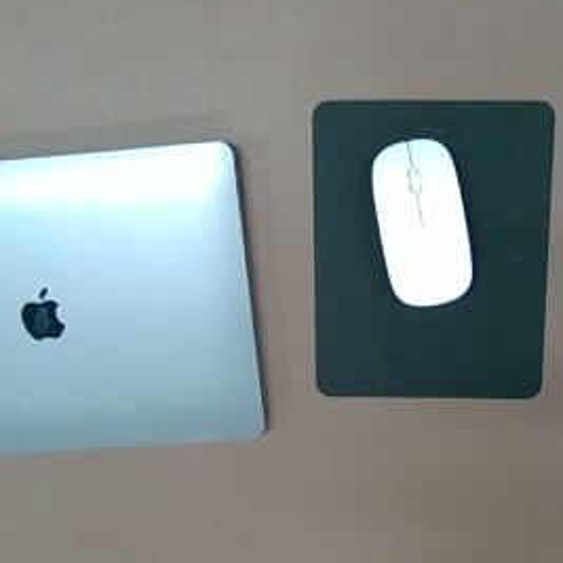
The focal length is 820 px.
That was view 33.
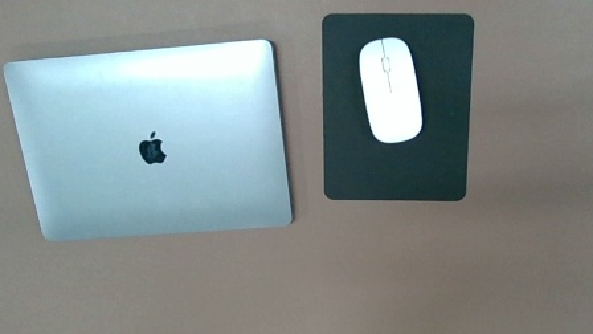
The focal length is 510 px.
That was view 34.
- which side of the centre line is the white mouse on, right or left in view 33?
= right
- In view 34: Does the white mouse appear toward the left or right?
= right
